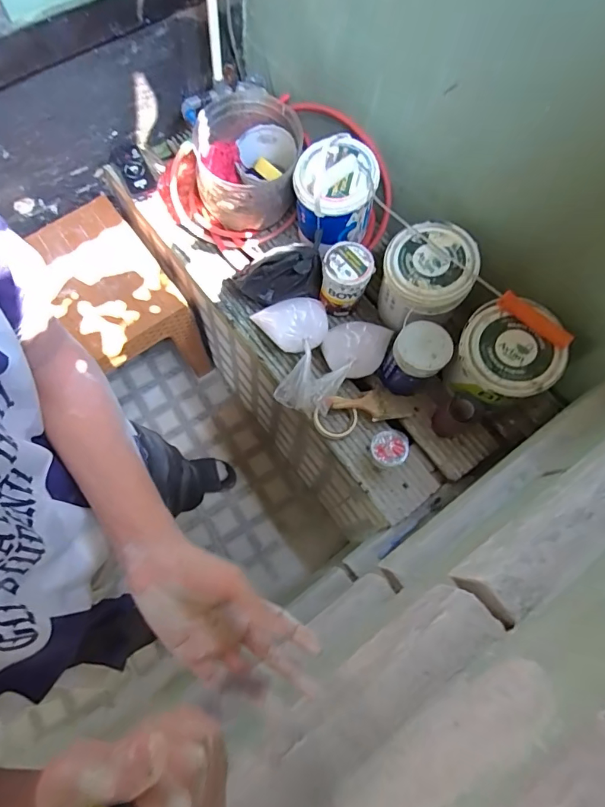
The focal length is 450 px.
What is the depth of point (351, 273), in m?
0.992
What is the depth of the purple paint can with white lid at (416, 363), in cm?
96.9
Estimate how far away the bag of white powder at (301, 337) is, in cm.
101.1
